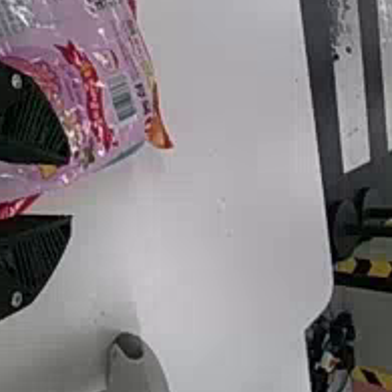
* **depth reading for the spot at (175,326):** 15.9 in
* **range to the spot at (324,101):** 88.0 in
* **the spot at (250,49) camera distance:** 18.8 in
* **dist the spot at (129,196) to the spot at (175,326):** 5.2 in
